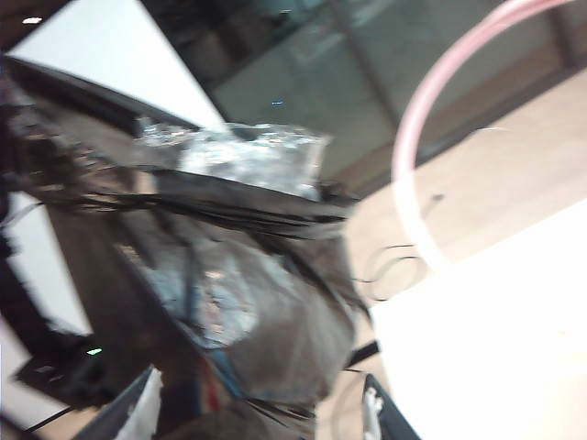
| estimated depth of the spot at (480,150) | 2.5 m. |
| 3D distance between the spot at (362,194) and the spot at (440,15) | 1.2 m. |
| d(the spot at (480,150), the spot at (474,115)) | 0.4 m. |
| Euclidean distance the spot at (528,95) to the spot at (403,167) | 2.7 m. |
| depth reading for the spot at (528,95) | 2.6 m. |
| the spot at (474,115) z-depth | 2.7 m. |
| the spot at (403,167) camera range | 0.4 m. |
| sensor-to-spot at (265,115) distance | 2.7 m. |
